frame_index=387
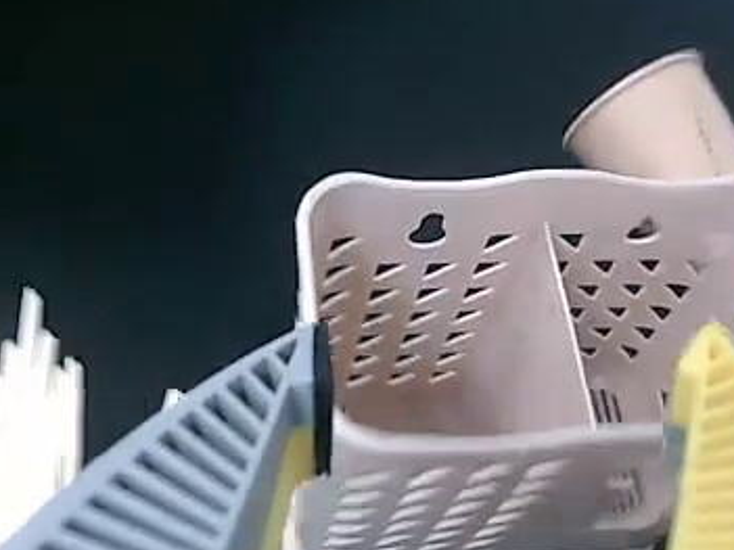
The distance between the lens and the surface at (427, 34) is 19.8 inches.
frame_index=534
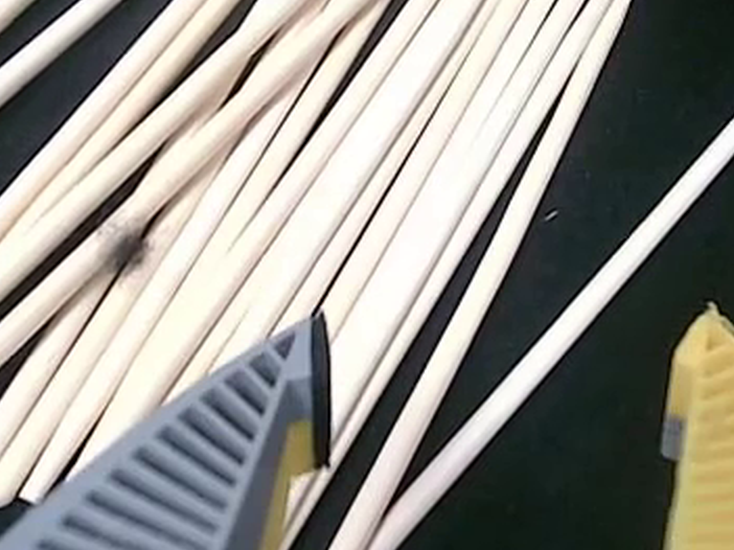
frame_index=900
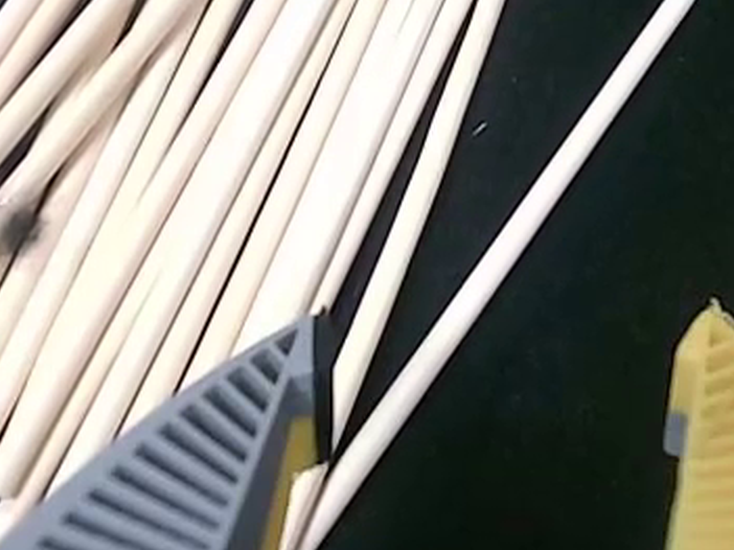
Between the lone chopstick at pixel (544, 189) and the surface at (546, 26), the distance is 1.5 inches.
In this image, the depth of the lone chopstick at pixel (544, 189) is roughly 7.4 inches.
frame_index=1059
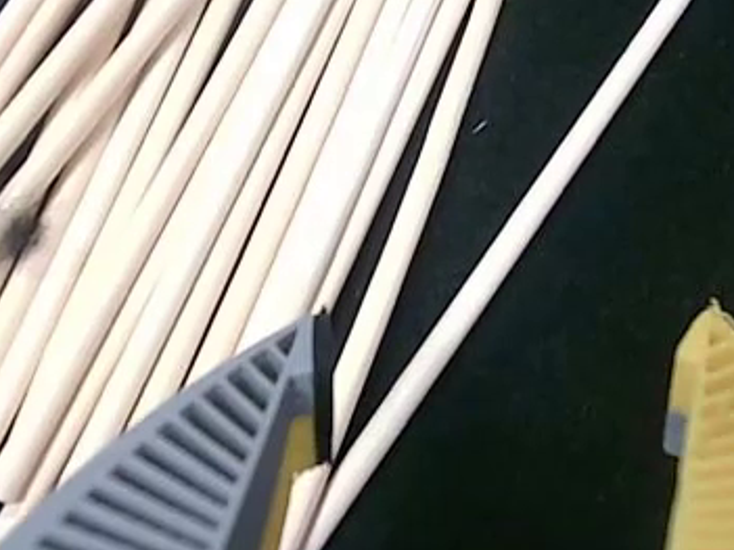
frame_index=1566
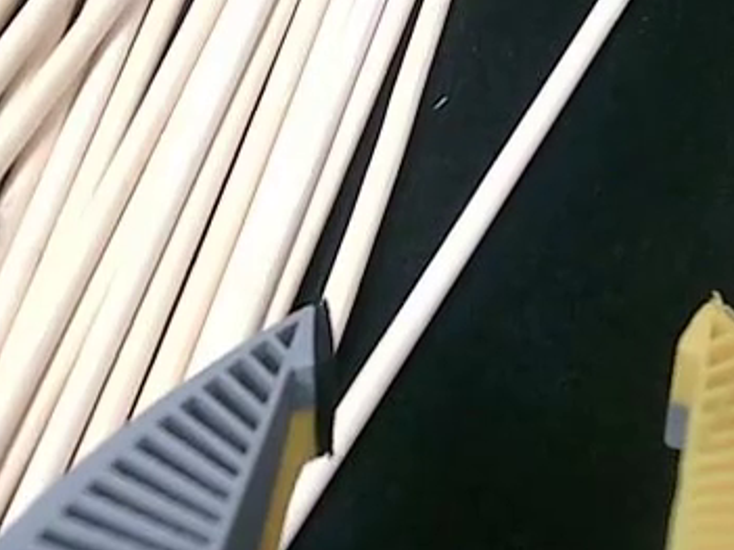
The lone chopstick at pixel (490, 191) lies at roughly 7.2 inches from the camera.
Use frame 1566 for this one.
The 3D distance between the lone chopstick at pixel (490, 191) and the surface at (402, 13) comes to 1.6 inches.
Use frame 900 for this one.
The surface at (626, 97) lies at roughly 7.8 inches from the camera.
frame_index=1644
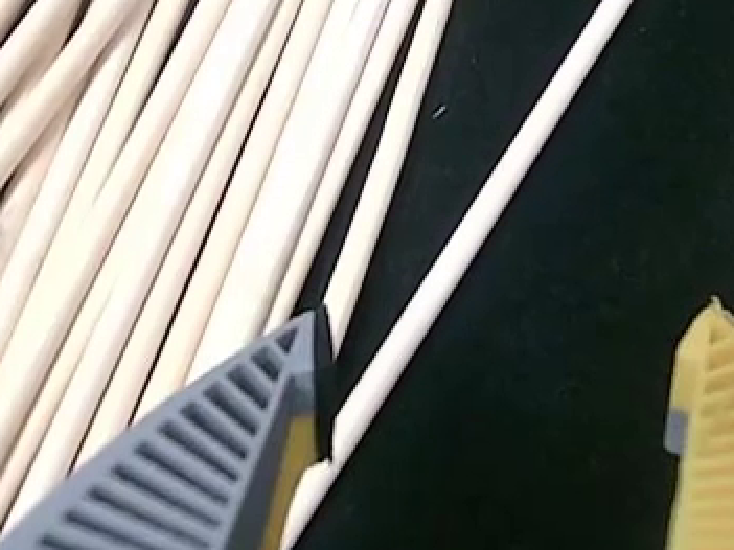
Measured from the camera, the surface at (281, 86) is 7.3 inches away.
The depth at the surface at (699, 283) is 7.3 inches.
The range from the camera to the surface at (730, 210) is 7.5 inches.
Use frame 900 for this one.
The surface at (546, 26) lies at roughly 7.9 inches from the camera.
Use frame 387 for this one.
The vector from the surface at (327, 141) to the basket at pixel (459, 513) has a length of 8.7 inches.
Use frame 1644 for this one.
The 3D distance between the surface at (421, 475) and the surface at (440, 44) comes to 3.3 inches.
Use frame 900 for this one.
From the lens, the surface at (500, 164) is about 7.5 inches away.
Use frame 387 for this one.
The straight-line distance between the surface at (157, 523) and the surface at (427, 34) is 17.3 inches.
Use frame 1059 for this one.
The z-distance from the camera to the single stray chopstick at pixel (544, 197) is 7.4 inches.
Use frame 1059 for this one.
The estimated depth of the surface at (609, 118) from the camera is 7.7 inches.
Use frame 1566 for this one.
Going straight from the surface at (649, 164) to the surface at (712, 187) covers 0.5 inches.
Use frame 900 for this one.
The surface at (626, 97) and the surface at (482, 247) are 1.8 inches apart.
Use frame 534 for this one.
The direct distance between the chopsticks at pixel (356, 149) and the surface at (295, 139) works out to 0.5 inches.
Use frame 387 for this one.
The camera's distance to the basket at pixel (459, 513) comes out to 11.5 inches.
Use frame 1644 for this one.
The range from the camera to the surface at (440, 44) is 7.6 inches.
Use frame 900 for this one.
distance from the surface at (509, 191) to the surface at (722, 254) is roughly 1.8 inches
